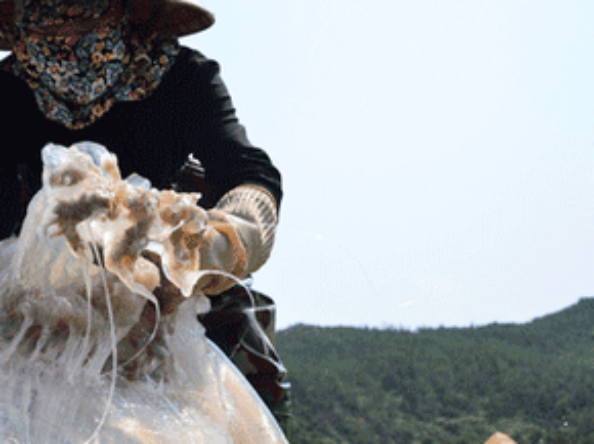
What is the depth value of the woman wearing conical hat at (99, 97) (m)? 2.335 m
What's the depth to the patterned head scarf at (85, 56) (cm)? 227.9 cm
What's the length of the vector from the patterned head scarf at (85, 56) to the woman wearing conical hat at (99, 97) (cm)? 8.2 cm
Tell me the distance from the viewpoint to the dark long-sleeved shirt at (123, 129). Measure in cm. 240.2 cm
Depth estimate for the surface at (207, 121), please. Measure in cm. 239.7 cm
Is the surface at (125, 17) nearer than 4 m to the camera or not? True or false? true
